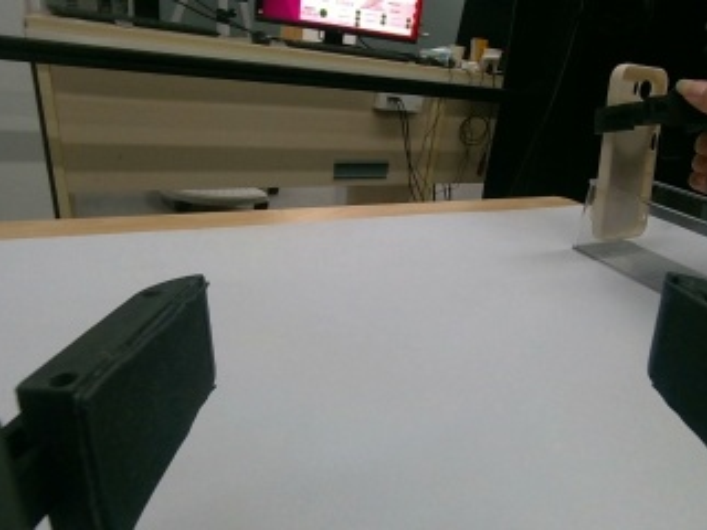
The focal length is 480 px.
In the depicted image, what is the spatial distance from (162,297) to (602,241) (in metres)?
0.478

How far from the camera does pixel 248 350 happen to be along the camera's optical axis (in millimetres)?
271

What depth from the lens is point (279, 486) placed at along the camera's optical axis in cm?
19.0

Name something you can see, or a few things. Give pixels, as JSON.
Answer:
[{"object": "clear strip", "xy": [626, 263]}]

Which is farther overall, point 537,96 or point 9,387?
point 537,96

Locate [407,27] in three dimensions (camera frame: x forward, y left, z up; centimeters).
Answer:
(180.5, -20.8, 90.5)

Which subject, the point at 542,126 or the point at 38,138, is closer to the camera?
the point at 38,138

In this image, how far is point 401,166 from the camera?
1.738m

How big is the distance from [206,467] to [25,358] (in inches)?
4.75

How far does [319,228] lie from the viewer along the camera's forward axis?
0.460m

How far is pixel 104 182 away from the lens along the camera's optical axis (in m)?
1.360

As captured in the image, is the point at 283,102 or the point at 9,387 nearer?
the point at 9,387

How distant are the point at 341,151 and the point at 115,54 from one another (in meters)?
0.786

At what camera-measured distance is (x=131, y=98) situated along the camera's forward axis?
128.9cm

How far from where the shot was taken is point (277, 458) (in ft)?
0.667

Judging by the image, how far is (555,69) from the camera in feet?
4.647

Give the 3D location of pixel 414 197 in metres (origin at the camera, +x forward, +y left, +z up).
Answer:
(1.825, -0.235, 0.258)

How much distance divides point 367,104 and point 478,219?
3.724 feet
